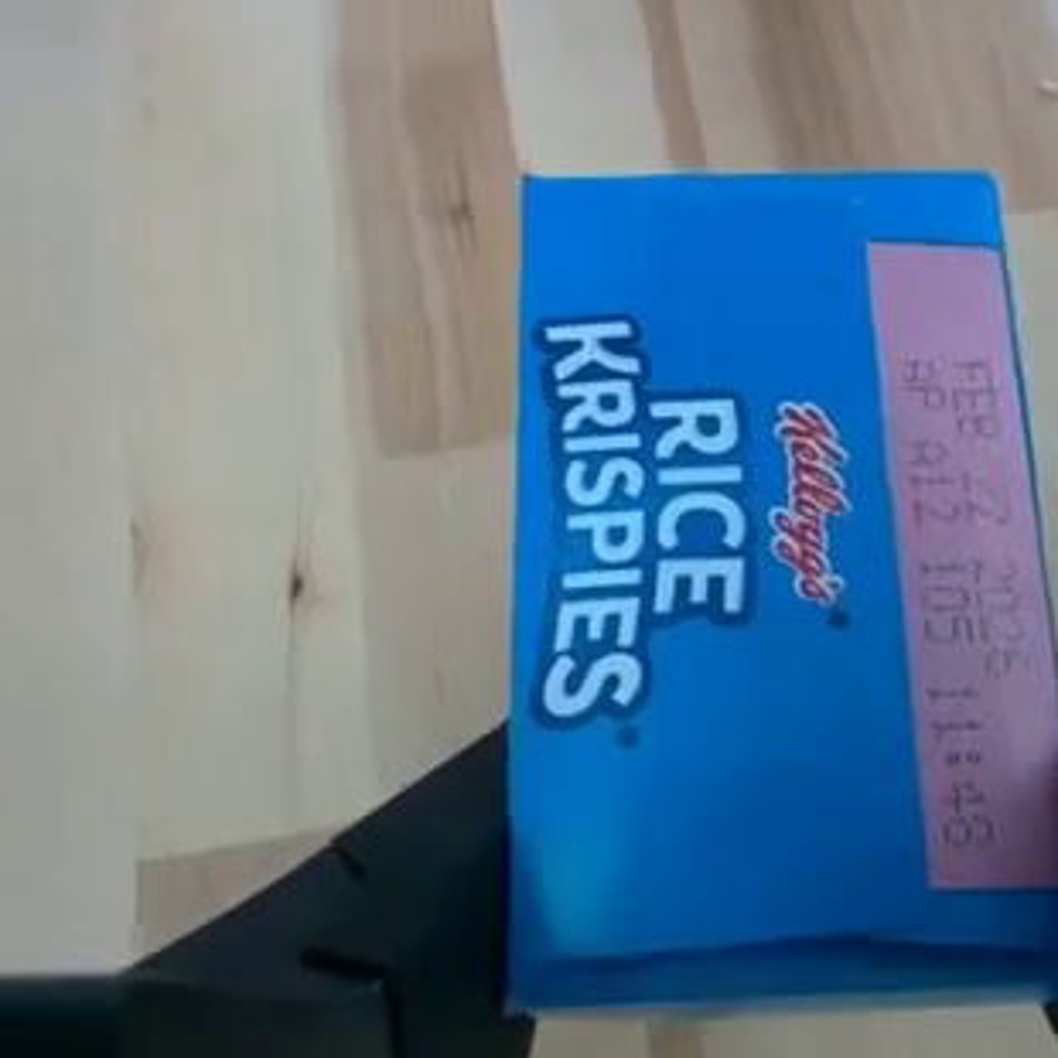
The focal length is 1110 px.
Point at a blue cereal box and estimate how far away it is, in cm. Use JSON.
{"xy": [790, 592], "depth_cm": 8.7}
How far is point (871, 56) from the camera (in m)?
0.269
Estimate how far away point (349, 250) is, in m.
0.250
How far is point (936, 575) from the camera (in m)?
0.088
